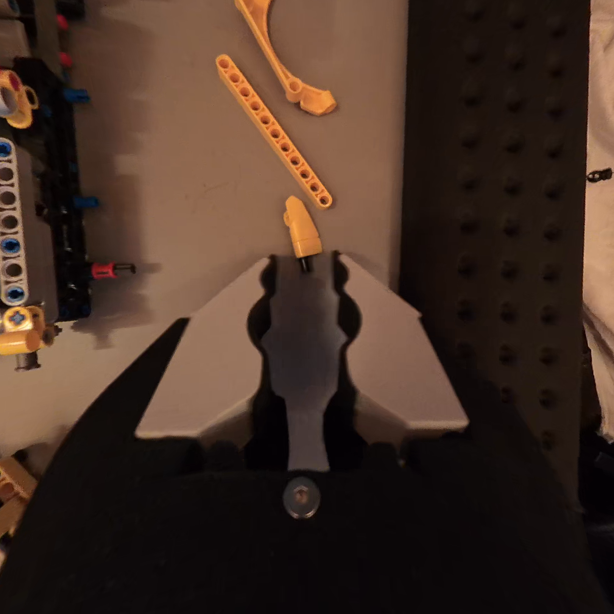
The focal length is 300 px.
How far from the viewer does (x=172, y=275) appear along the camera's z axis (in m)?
0.15

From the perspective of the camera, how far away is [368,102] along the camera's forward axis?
0.515ft

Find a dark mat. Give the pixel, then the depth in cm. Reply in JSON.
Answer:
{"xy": [496, 157], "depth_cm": 14.8}

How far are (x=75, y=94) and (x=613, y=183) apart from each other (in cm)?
29.8

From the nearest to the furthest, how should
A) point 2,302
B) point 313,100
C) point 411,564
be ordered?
point 411,564
point 2,302
point 313,100

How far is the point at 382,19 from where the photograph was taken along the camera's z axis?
155 mm

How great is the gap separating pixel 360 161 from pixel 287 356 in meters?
0.11

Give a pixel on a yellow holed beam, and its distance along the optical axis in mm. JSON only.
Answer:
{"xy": [271, 130], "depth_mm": 144}

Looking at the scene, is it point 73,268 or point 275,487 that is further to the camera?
point 73,268

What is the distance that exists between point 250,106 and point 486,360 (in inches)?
6.73

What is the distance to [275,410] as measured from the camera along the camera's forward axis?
0.525ft

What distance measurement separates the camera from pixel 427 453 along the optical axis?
62 millimetres

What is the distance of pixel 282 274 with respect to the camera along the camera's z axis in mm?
156

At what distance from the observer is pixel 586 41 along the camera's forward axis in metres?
0.15

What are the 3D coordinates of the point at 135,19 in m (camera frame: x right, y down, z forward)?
(-0.082, -0.139, 0.137)

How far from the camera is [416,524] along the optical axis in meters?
0.05

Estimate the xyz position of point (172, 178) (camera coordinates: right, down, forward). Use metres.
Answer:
(-0.066, -0.063, 0.145)

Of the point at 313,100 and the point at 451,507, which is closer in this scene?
the point at 451,507

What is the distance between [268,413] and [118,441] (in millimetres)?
101
